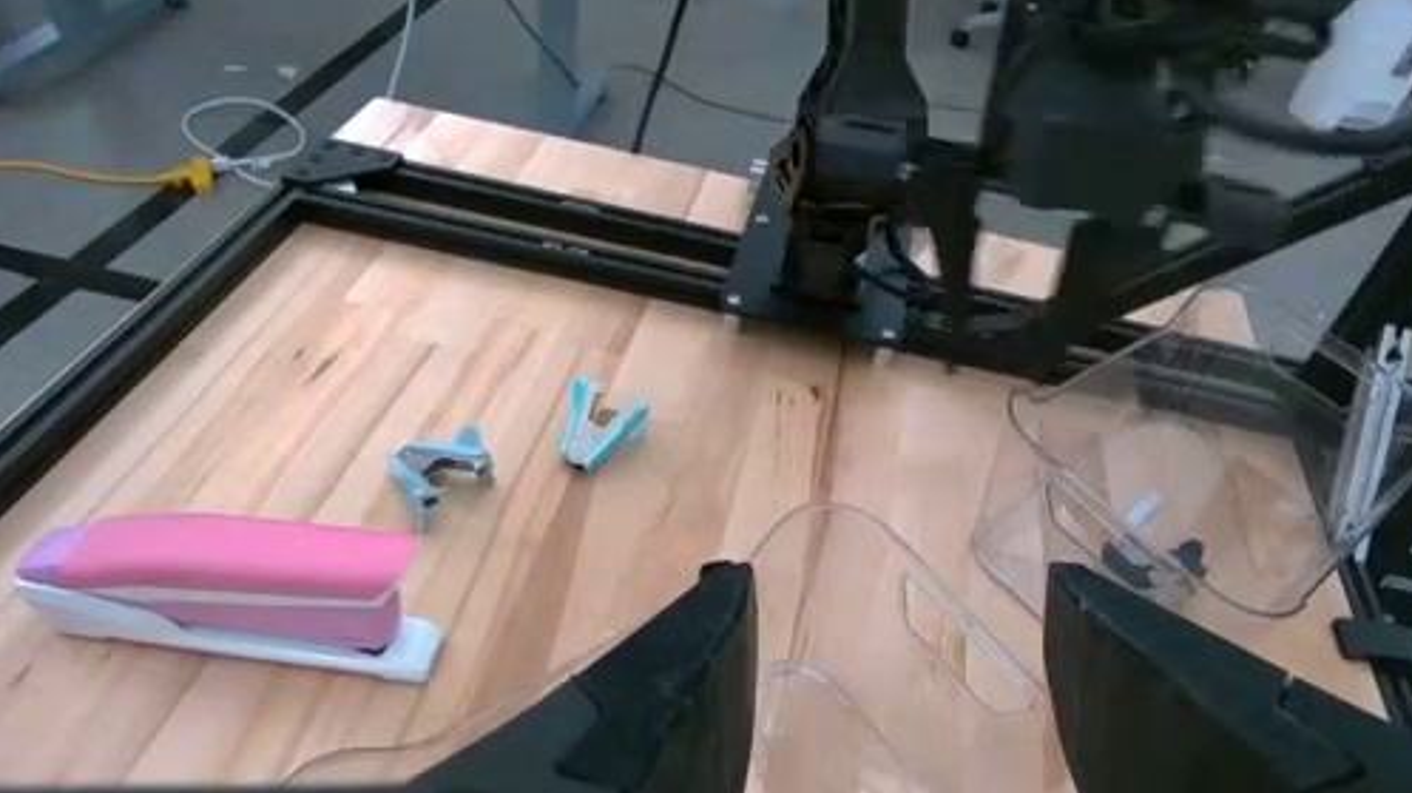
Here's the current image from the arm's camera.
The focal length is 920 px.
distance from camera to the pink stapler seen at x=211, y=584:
0.371 m.
